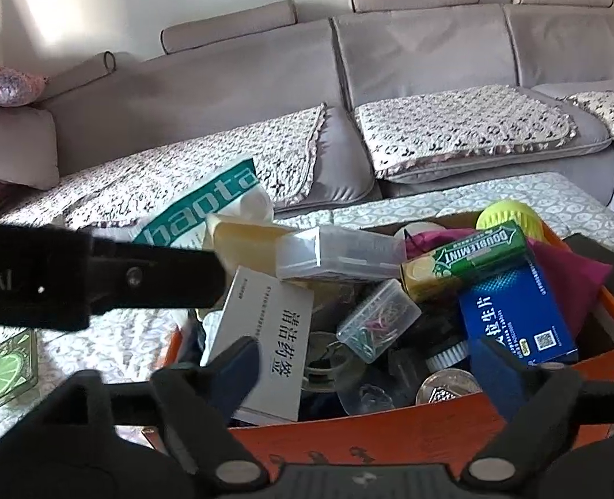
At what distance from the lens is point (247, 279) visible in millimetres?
222

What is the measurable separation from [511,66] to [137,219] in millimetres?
1253

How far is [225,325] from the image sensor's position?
0.196 metres

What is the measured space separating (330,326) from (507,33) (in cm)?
142.3

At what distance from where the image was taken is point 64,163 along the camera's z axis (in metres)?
1.365

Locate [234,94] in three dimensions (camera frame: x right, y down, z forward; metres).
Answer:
(-0.244, -0.493, 1.309)

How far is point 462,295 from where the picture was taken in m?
0.197

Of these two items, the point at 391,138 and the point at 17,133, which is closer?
the point at 391,138

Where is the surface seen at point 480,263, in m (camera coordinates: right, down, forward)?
(0.080, 0.007, 0.188)

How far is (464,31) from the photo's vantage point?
4.035 ft

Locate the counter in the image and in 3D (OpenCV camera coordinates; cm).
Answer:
(562, 204), at (28.7, -5.2, 42.4)

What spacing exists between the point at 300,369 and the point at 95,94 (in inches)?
57.08

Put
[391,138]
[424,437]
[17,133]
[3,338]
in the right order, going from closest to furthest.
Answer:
1. [424,437]
2. [3,338]
3. [391,138]
4. [17,133]

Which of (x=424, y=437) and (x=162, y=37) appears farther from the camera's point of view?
(x=162, y=37)

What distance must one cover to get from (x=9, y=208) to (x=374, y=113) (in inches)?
45.41

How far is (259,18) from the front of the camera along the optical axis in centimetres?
123.2

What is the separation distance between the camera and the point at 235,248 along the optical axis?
23.1 cm

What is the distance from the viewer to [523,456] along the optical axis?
56mm
